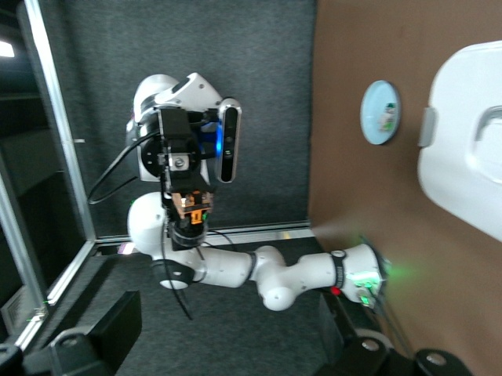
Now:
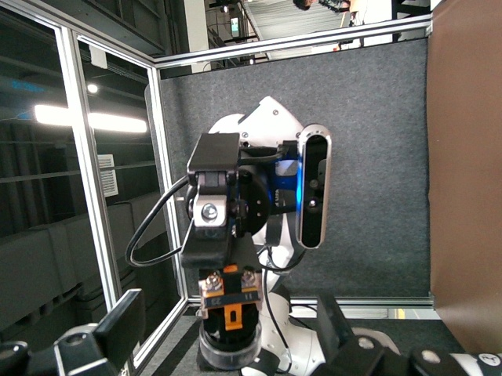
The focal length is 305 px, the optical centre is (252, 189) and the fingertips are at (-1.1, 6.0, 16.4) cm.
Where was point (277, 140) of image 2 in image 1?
[203, 107]
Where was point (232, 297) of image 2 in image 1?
[197, 206]
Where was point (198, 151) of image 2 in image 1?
[164, 124]
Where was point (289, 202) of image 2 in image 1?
[208, 150]
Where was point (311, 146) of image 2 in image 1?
[227, 114]
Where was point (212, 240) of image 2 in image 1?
[183, 178]
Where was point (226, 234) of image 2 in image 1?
[189, 174]
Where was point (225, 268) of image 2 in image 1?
[193, 192]
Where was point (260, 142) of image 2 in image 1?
[190, 108]
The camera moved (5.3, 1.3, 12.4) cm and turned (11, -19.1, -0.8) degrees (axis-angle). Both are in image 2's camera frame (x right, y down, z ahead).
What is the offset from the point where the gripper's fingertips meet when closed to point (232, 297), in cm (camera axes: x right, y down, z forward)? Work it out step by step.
In image 1: (197, 206)
Lens distortion: small
Corrected for the turn = (197, 206) rotated by (-11, 19.1, 0.8) degrees = (299, 266)
Shift in x = 299 - 232 = 67 px
Pixels from centre = 299 - 252 = 47 px
Depth = (focal length · move right - pixels from centre · move ahead) / shift = (305 · 5.3 - 47 · 12.4) / 67 = (1616.5 - 582.8) / 67 = 1033.7 / 67 = 15.4 cm
Right of the camera = (x - centre x) · depth / focal length = (232 - 252) · 15.4 / 305 = -1.0 cm
Down from the camera = (y - centre y) · depth / focal length = (297 - 189) · 15.4 / 305 = 5.5 cm
Offset = (right, down, depth) - fingertips = (-1.0, 5.5, 15.4) - (-1.1, 6.0, 16.4) = (0.1, -0.5, -1.0) cm
Between the fingers? yes
